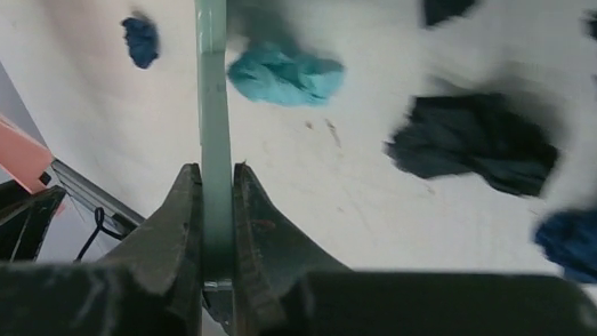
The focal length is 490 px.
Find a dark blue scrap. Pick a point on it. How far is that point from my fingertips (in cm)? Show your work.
Where the fingertips would meet: at (221, 173), depth ≈ 14.9 cm
Dark blue scrap: at (138, 26), depth ≈ 33.9 cm
Ahead = object depth - fingertip depth = 33.9 - 14.9 = 19.0 cm
Right of the fingertips ≈ -5.8 cm
Down from the fingertips ≈ -7.8 cm
Distance = √(ahead² + right² + down²) = √(19.0² + (-5.8)² + (-7.8)²) = 21.3 cm
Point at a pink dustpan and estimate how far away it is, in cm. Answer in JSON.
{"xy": [24, 158], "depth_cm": 36.3}
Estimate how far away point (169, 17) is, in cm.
32.0
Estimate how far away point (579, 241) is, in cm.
17.0
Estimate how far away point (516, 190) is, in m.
0.179
